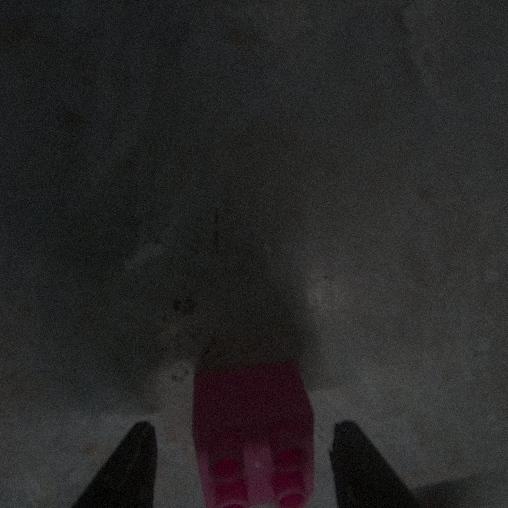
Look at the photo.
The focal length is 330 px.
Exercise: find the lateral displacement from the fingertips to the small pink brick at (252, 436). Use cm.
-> 0.2 cm to the right
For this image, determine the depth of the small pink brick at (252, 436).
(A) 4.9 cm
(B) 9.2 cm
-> (B)
